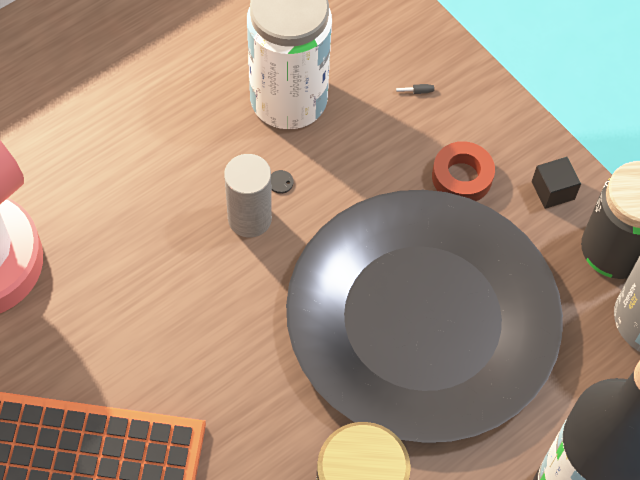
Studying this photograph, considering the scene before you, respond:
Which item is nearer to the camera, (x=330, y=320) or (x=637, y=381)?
(x=637, y=381)

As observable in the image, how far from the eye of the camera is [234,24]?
1.366 metres

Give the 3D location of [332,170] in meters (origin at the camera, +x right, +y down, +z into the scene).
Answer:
(0.012, -0.068, 1.288)

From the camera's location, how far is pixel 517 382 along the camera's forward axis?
3.854ft

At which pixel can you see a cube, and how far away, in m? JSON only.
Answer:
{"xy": [556, 182], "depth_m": 1.250}

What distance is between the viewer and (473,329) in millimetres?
1209

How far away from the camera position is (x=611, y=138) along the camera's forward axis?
7.057 ft

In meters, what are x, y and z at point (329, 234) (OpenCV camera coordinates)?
(0.009, -0.005, 1.236)

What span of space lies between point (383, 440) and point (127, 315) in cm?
29.6

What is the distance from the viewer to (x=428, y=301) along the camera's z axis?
1221 millimetres

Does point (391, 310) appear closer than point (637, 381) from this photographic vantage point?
No

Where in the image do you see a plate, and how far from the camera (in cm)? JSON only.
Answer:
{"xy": [424, 315], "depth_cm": 121.4}

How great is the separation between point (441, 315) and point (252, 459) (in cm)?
22.1

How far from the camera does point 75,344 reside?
3.924 ft

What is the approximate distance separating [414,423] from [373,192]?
24.4 centimetres

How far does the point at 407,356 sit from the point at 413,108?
27.2 centimetres

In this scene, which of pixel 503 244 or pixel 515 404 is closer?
pixel 515 404

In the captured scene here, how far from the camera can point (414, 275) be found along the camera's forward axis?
1.233 metres

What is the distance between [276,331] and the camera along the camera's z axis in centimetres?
120.7
